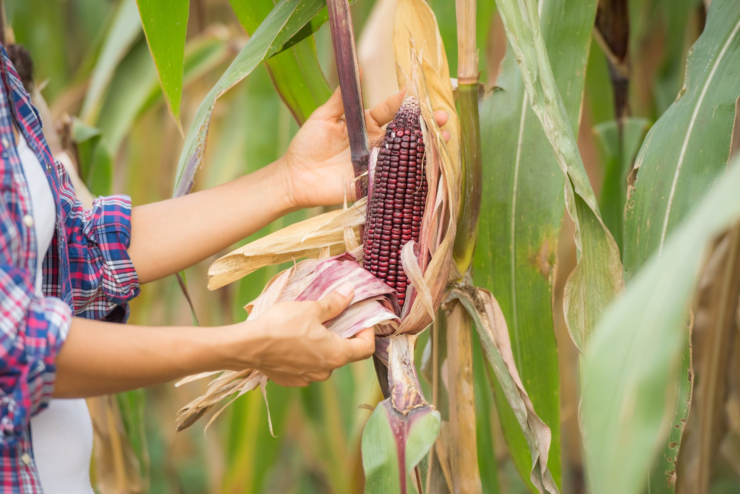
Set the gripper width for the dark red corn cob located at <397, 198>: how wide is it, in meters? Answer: 0.046 meters
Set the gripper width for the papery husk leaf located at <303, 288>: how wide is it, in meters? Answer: 0.081 meters
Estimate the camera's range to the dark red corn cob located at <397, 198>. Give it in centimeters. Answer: I'd say 64.5 centimeters.
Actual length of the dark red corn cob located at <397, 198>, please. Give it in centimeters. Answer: It's about 17.3 centimeters long.
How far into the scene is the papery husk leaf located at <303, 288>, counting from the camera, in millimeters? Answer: Estimated at 677 millimeters.
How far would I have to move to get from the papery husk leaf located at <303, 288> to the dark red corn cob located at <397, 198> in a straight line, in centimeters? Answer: Around 11.6 centimeters, point to point.
